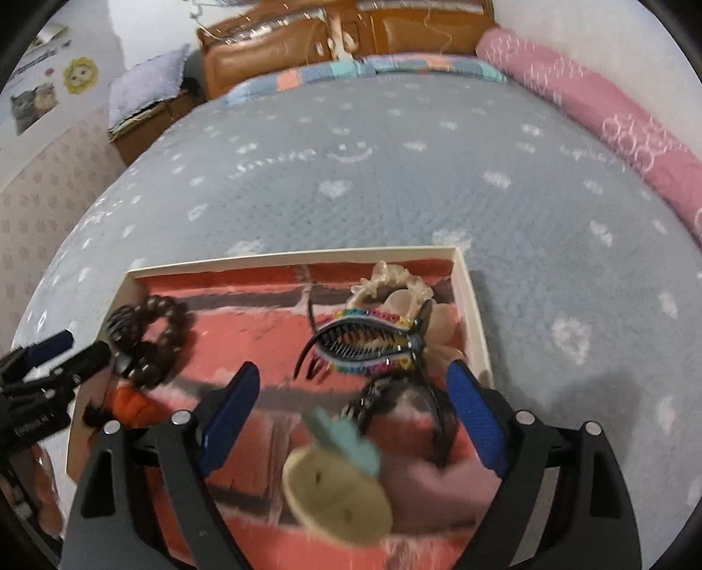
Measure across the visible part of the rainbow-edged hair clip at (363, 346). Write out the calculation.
Real size ~ 3.7 cm
Edges: (362, 309), (364, 374)
Apparent size = sqrt((364 - 362)**2 + (374 - 309)**2) = 65 px
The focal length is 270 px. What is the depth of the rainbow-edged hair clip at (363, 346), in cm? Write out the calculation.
Depth = focal length * real size / apparent size = 270 * 3.7 / 65 = 15.4 cm
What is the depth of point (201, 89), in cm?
116.8
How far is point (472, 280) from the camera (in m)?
0.201
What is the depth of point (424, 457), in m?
0.130
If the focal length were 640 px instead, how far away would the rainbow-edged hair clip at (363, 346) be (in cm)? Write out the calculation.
Depth = focal length * real size / apparent size = 640 * 3.7 / 65 = 36.4 cm
